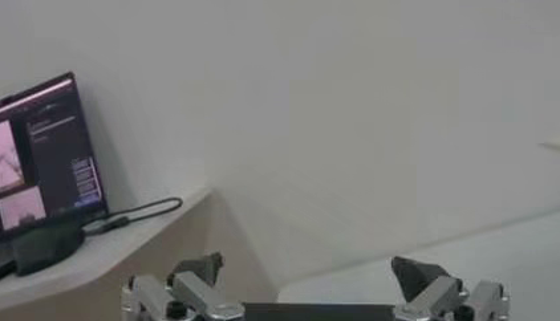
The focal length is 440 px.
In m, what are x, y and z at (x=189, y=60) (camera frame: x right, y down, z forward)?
(-0.148, -0.164, 0.716)

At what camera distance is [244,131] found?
71.8 centimetres

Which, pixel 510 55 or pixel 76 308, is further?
pixel 76 308

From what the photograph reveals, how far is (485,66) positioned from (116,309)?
0.77 metres

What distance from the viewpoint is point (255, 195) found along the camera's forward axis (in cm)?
73.3

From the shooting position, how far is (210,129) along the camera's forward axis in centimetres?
72.9

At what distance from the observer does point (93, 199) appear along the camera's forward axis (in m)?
0.75

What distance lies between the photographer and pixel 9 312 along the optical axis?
889 millimetres

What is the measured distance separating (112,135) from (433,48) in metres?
0.55

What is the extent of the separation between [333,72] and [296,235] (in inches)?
10.76

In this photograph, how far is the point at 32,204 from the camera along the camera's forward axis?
77.6 centimetres

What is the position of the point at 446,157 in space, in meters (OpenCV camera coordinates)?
(0.255, -0.005, 0.659)

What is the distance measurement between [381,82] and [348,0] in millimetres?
133

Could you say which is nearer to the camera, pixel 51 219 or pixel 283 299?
pixel 283 299

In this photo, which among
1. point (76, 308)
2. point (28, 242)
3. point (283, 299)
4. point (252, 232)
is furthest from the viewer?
point (76, 308)

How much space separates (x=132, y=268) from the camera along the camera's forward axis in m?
0.81

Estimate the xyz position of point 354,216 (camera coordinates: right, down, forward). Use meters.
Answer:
(0.122, 0.091, 0.705)

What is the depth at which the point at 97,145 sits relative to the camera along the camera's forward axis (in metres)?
0.78

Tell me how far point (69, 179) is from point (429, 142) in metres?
0.60

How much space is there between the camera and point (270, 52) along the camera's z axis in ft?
2.25

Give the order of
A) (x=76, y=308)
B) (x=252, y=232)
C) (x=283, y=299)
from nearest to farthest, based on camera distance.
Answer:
(x=283, y=299) < (x=252, y=232) < (x=76, y=308)

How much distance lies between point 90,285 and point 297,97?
0.53 m
